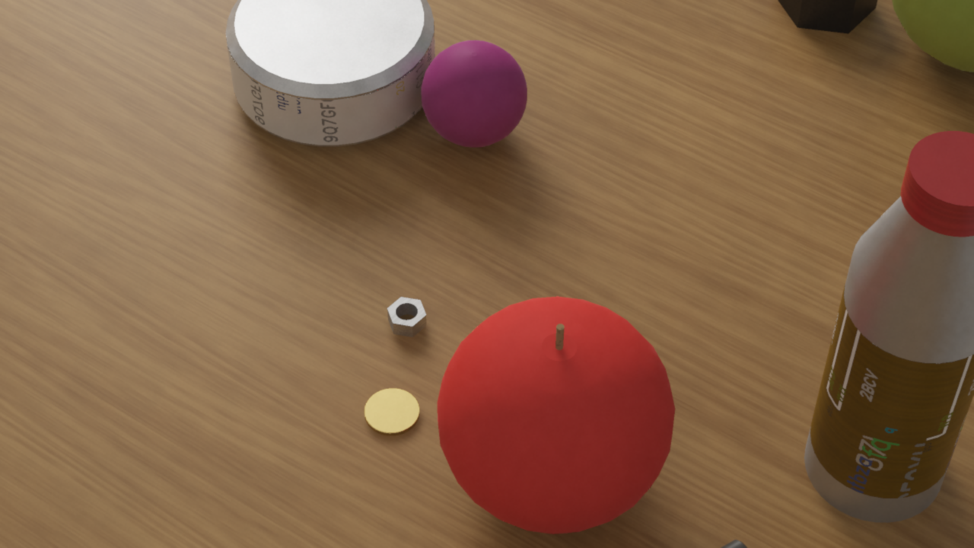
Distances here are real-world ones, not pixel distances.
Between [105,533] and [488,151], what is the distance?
0.735 ft

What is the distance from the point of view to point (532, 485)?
55.5 centimetres

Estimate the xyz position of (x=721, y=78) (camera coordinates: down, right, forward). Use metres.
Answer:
(-0.083, 0.099, 0.747)

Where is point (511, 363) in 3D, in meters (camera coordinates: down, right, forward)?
(0.028, 0.008, 0.559)

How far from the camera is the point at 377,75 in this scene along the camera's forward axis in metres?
0.697

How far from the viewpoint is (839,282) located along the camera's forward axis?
2.210 feet

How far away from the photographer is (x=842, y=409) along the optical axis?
0.573m

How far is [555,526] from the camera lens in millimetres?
569

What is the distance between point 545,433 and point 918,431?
0.120 metres

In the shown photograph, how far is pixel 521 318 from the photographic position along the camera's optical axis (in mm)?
572

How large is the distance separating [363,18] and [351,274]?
0.113m

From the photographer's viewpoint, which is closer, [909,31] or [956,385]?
[956,385]

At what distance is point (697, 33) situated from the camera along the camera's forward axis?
76.6cm

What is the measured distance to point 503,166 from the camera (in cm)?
71.3

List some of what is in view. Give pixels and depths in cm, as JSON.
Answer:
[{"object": "can", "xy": [329, 66], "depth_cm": 70.0}, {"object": "bottle", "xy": [902, 345], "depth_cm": 53.3}]

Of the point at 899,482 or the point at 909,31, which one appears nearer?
the point at 899,482

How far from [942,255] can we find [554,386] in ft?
0.410

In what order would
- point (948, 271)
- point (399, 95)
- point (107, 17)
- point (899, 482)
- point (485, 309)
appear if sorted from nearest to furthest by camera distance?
1. point (948, 271)
2. point (899, 482)
3. point (485, 309)
4. point (399, 95)
5. point (107, 17)
